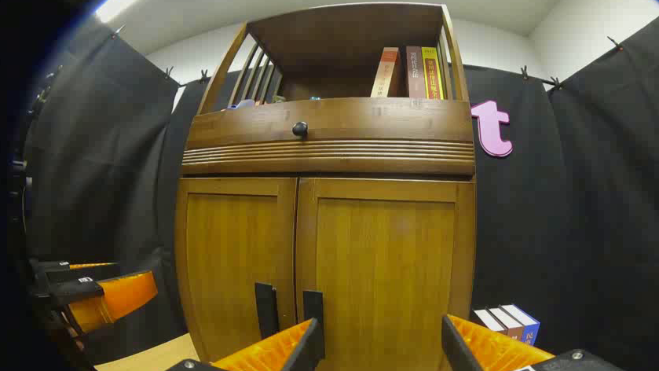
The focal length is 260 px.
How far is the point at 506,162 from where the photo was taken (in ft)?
2.83

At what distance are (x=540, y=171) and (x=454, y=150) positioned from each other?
80.7cm

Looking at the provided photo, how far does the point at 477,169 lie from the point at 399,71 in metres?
0.56

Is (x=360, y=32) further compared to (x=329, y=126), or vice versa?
(x=360, y=32)

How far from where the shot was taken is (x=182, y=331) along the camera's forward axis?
999mm

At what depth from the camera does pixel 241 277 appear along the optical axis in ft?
1.42

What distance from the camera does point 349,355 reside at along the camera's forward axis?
1.177 feet

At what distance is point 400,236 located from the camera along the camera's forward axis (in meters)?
0.37

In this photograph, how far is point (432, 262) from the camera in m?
0.35

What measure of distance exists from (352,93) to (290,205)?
667mm

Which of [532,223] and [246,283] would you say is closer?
[246,283]

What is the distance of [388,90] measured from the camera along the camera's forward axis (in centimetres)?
61.3

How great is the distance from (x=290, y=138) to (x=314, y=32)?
0.55m

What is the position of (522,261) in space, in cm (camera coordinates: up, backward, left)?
(-34.2, -74.9, -76.9)

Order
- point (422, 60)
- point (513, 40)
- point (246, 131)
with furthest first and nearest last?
point (513, 40) > point (422, 60) > point (246, 131)

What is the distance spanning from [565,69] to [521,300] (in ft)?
6.11

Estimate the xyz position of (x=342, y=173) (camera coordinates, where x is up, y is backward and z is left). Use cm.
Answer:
(2.3, -42.5, -2.2)

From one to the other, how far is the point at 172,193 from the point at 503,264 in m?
1.61

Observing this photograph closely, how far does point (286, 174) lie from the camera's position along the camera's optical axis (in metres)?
0.45

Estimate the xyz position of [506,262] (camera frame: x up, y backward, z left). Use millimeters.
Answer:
(-342, -775, -694)

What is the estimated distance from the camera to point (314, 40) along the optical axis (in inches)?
29.73

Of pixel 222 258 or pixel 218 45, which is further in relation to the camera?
pixel 218 45

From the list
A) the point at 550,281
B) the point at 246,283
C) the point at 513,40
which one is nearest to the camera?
the point at 246,283
